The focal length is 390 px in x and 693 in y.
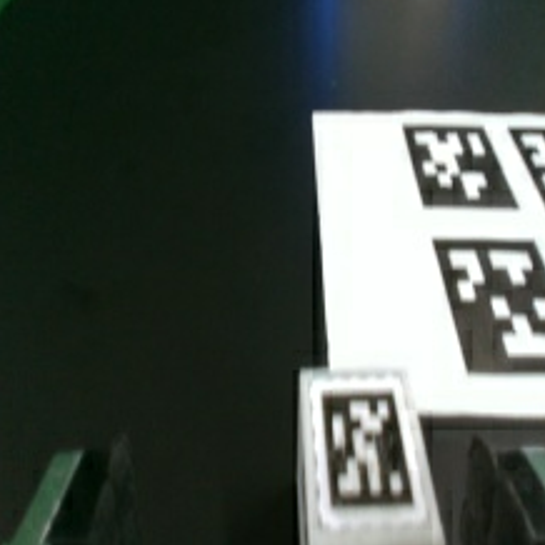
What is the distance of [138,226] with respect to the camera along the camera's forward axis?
0.632 feet

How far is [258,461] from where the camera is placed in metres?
0.134

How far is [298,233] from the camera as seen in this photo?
189 millimetres

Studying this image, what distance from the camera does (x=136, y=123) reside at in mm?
238

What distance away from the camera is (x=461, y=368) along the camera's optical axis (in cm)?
15.0

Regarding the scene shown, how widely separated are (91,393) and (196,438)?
0.042 metres

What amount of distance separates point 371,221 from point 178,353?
0.098 m

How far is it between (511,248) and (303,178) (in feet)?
0.328

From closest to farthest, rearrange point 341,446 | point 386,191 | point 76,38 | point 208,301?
point 341,446 < point 208,301 < point 386,191 < point 76,38

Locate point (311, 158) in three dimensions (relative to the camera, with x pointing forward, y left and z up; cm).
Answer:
(21.9, -2.2, 3.6)

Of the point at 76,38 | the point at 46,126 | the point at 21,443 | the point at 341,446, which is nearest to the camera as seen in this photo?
the point at 341,446

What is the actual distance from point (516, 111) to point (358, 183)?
0.370 feet

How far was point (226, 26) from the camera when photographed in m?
0.306

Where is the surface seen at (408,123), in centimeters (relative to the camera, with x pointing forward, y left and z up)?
(23.3, -8.1, 5.0)

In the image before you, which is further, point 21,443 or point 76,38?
point 76,38

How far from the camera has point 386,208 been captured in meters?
0.196

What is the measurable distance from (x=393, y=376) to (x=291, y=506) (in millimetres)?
41

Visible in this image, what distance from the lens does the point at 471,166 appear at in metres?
0.213

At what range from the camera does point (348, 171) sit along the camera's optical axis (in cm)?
21.2

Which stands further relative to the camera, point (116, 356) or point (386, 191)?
point (386, 191)

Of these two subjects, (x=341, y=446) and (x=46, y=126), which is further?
(x=46, y=126)

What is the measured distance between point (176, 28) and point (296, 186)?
15.2cm

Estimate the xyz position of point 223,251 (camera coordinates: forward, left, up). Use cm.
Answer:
(18.3, 2.3, 0.6)
